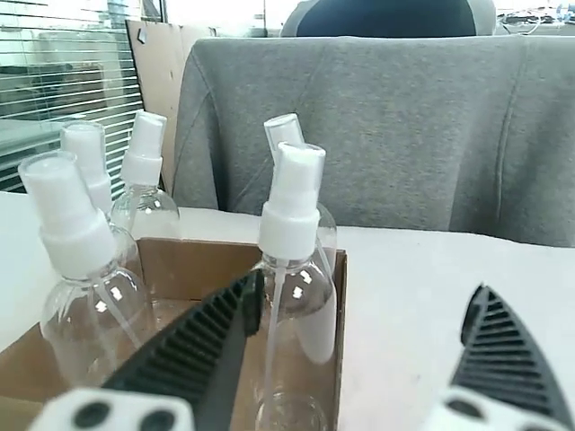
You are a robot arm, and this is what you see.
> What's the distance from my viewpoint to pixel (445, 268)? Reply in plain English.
From the viewpoint of this photo, pixel (445, 268) is 36.0 cm away.
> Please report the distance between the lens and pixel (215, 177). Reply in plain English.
The z-distance from the camera to pixel (215, 177) is 53.4 cm.
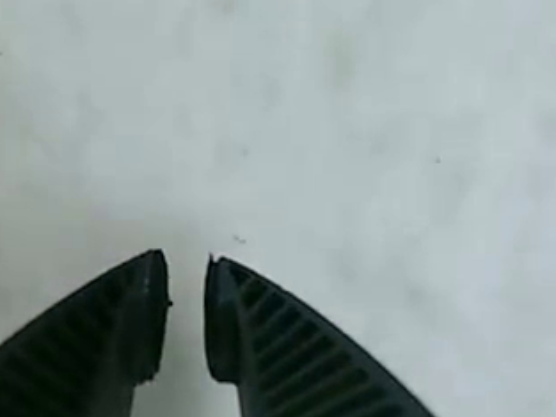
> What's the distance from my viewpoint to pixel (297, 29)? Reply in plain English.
From the viewpoint of this photo, pixel (297, 29) is 14.4 cm away.
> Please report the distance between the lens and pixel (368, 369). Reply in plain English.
The z-distance from the camera to pixel (368, 369) is 10.4 cm.
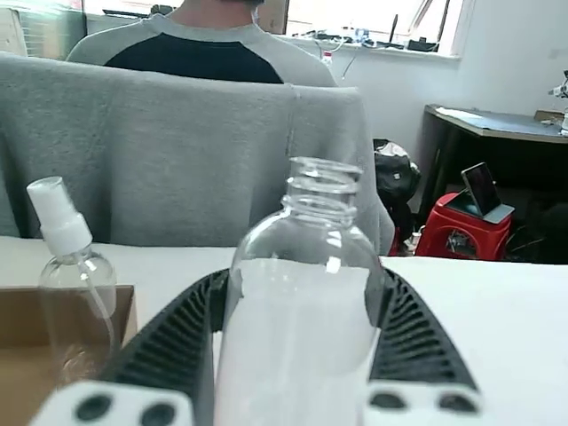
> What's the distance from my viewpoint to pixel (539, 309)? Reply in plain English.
From the viewpoint of this photo, pixel (539, 309) is 46.0 cm away.
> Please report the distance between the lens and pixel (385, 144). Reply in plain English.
The z-distance from the camera to pixel (385, 144) is 231.4 cm.
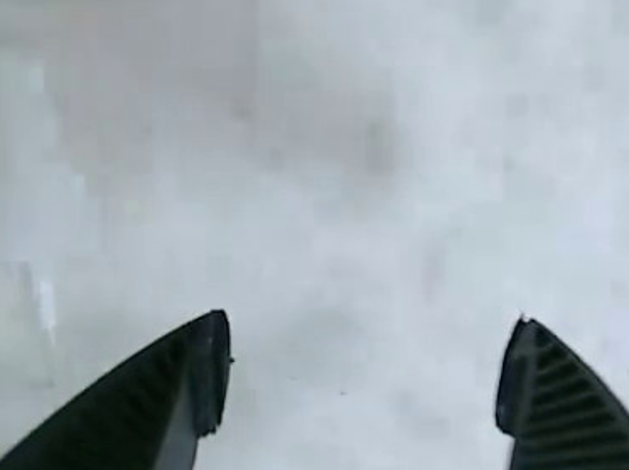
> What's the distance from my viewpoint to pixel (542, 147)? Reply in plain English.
From the viewpoint of this photo, pixel (542, 147) is 15.1 cm away.
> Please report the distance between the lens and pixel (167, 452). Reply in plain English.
The z-distance from the camera to pixel (167, 452) is 10.2 cm.
